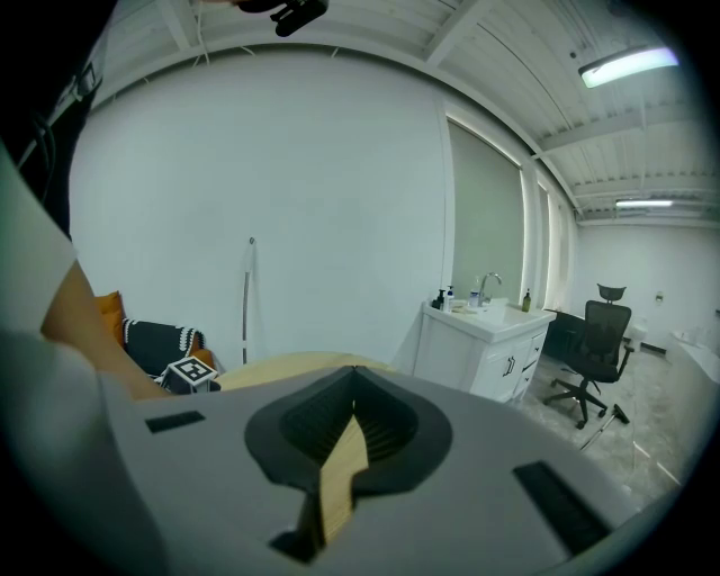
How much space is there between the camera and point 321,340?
2.847 ft

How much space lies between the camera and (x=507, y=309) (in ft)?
3.49

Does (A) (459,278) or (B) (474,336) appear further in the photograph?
(A) (459,278)

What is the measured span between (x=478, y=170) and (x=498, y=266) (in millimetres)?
906

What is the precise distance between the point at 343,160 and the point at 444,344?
3.635 feet

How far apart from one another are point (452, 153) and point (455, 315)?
4.251 feet

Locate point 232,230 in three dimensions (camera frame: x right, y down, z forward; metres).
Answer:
(-0.623, -0.271, 0.700)

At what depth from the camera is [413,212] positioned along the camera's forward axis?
0.91 m

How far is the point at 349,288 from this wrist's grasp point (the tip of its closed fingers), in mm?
768

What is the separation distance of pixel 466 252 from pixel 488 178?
851mm

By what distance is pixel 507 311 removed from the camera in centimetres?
103.9

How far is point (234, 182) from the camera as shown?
0.67 metres

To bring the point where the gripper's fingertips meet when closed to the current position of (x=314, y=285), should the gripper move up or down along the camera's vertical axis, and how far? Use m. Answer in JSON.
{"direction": "up", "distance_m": 0.053}

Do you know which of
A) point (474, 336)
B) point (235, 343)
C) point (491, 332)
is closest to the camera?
point (491, 332)

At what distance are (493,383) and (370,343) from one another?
2.310 ft

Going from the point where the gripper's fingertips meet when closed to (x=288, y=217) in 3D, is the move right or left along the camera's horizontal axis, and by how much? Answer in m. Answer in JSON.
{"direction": "left", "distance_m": 0.337}

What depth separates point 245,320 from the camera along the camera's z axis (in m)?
0.70

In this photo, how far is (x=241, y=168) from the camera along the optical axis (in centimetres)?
66.4

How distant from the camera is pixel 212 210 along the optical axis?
25.91 inches

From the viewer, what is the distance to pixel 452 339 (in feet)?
2.49

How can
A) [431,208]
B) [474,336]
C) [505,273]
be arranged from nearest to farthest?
[474,336] → [431,208] → [505,273]

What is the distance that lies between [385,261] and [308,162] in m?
0.66

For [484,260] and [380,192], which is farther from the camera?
[484,260]

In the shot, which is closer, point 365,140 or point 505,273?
point 365,140

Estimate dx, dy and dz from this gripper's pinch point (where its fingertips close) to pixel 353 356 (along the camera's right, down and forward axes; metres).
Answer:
(-0.012, 0.191, 0.451)

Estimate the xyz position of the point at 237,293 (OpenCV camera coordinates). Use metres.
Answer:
(-0.604, 0.040, 0.742)

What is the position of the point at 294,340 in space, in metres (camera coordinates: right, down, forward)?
(-0.340, 0.289, 0.833)
